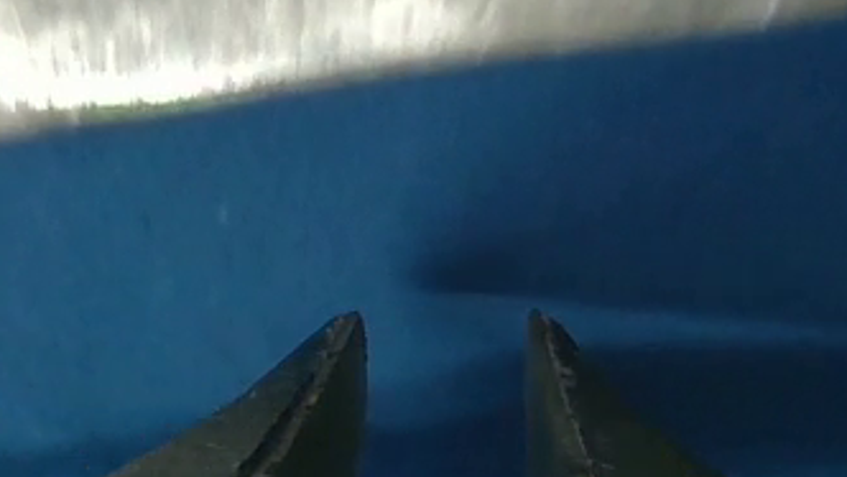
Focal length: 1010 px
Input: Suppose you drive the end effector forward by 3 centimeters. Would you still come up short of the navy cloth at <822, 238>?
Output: nope
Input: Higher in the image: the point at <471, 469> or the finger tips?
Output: the finger tips
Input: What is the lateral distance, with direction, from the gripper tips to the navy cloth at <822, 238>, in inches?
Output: 2.3 right
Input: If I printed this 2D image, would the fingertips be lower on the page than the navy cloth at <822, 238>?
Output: yep
